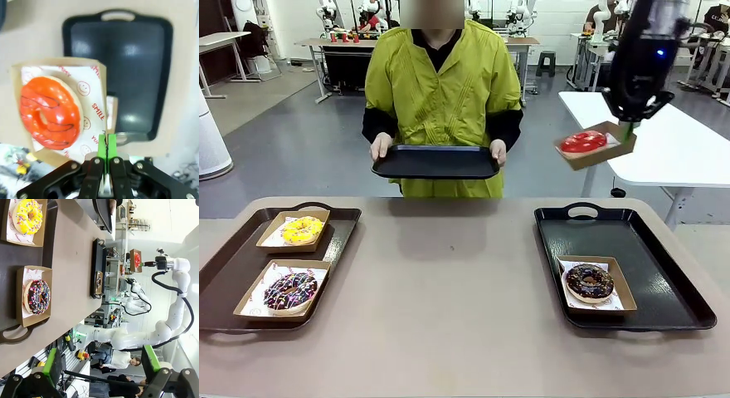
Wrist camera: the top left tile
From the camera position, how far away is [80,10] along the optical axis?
1.149 feet

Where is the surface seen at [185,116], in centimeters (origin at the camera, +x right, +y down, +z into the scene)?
(92.1, 17.8, 143.1)

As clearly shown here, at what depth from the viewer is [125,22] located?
0.35m

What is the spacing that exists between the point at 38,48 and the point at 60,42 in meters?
0.07

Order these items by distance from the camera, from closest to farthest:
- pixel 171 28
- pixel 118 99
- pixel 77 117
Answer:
pixel 77 117
pixel 171 28
pixel 118 99

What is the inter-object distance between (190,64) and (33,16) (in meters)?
0.48

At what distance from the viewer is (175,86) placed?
1.375ft

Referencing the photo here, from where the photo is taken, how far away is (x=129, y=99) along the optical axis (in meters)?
0.45

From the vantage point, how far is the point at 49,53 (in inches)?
16.22

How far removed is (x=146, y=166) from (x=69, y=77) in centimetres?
11.0

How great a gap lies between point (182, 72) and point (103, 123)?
35.6 cm

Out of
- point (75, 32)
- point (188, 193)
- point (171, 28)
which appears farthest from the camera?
point (75, 32)

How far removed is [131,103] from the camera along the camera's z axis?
455 mm

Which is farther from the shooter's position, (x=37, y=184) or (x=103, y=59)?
(x=103, y=59)

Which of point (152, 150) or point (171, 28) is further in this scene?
point (152, 150)

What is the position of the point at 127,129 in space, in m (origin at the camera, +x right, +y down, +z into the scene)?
(0.094, 0.104, 0.502)

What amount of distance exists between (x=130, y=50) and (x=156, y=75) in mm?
103

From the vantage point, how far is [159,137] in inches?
20.10

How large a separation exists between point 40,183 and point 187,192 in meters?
0.09

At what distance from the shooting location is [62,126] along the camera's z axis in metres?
0.15

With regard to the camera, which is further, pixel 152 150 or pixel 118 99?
pixel 152 150

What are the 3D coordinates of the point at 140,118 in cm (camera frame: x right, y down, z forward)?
(13.5, 6.1, 47.6)

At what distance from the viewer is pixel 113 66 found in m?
0.41
